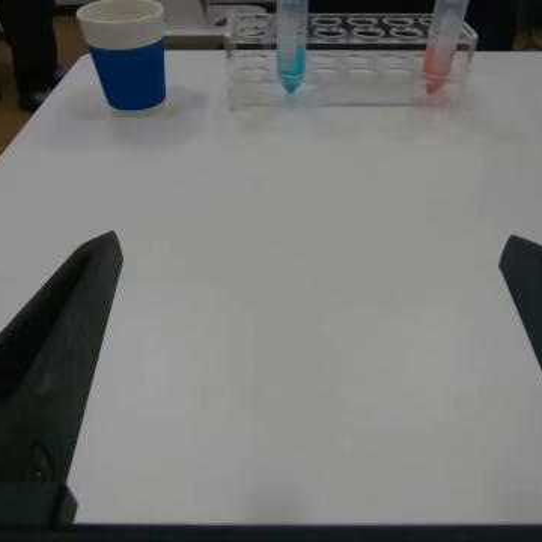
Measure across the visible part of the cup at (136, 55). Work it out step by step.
True span ≈ 6.3 cm
Endpoints: (92, 57), (162, 55)
Span in the image = √((162 − 92)² + (57 − 55)²) = 70 px
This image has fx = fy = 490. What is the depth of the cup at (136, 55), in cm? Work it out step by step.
Distance from the camera = focal length × true span ÷ span in the image = 490 × 6.3 ÷ 70 = 44.1 cm
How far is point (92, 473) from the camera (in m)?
0.220
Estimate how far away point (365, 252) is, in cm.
33.3
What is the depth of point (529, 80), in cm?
55.0
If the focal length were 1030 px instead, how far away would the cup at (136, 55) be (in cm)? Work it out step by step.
Distance from the camera = focal length × true span ÷ span in the image = 1030 × 6.3 ÷ 70 = 92.7 cm
